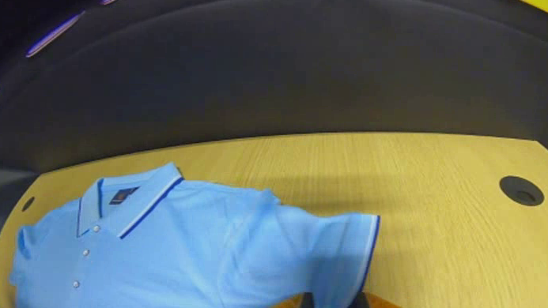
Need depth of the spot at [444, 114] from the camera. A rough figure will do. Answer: 10 inches from the camera.
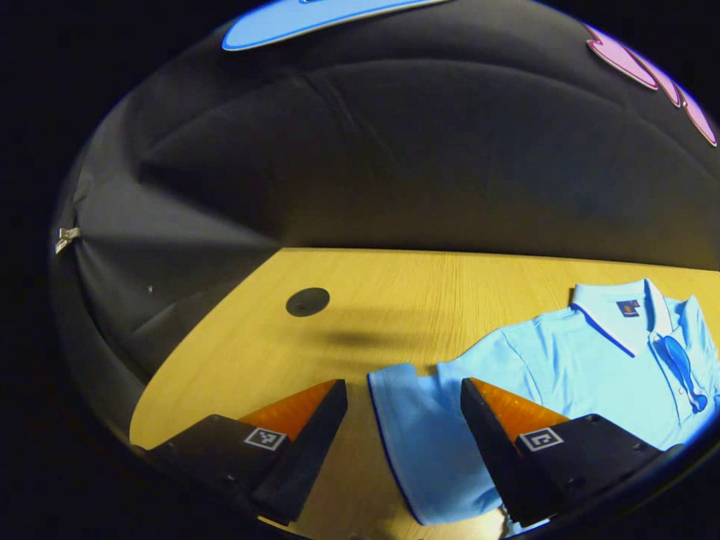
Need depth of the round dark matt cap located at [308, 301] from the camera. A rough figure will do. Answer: 9 inches from the camera.
